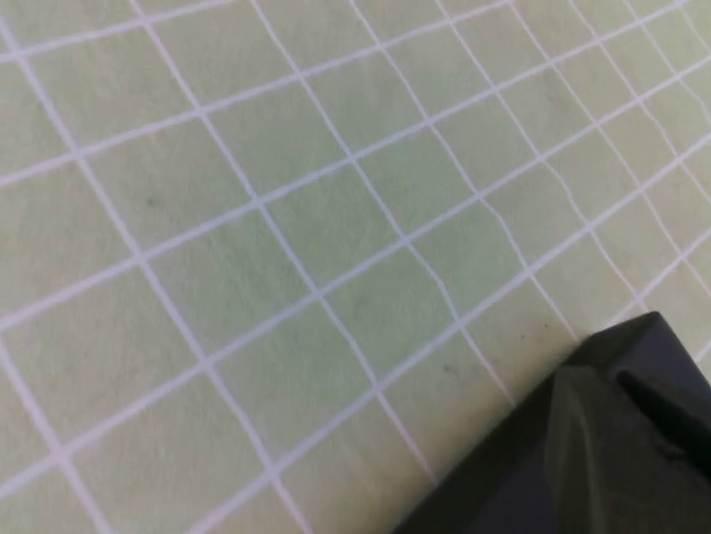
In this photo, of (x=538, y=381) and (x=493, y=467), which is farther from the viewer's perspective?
(x=538, y=381)

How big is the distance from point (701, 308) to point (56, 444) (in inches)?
11.47

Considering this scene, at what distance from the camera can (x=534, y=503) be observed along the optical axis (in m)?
0.215

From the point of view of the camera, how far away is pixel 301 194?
252mm

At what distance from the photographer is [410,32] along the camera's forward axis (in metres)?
0.307

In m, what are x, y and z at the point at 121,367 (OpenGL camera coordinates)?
(-0.069, -0.027, -0.203)

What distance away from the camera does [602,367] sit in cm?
24.9

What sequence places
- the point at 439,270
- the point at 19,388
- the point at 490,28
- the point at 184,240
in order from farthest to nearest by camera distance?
the point at 490,28
the point at 439,270
the point at 184,240
the point at 19,388

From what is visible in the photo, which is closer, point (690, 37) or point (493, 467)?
point (493, 467)

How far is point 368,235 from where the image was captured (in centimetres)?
25.8

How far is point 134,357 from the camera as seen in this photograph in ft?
0.673

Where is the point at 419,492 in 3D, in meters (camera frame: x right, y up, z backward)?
(0.023, -0.074, -0.230)

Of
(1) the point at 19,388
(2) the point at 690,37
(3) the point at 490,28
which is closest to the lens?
(1) the point at 19,388

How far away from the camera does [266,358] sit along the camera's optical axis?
0.729 ft

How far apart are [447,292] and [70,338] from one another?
0.452 ft

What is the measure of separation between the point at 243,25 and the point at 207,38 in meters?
0.018

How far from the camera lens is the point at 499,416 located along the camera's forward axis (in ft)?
0.836

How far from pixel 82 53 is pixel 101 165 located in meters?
0.043

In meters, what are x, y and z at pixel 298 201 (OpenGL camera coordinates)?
(-0.020, 0.028, -0.250)

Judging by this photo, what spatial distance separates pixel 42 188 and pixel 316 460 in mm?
122

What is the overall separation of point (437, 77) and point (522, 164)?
56mm

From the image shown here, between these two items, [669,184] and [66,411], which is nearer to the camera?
[66,411]

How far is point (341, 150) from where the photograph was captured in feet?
0.876
